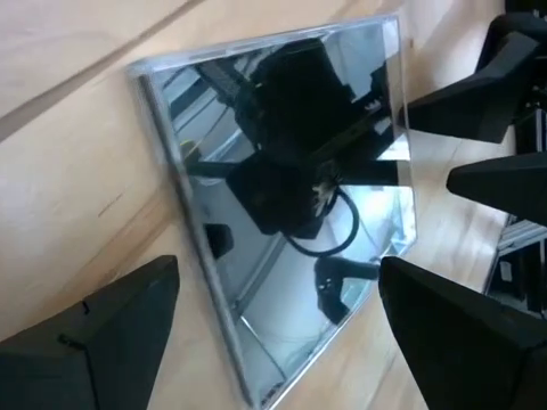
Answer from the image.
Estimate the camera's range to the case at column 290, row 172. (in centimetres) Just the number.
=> 13.4
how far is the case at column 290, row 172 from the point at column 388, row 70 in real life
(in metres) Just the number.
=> 0.089
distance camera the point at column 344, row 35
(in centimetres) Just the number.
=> 15.2
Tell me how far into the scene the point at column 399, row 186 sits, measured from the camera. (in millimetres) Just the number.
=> 206
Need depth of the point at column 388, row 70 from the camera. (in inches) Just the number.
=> 7.2
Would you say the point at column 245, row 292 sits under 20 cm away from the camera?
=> Yes
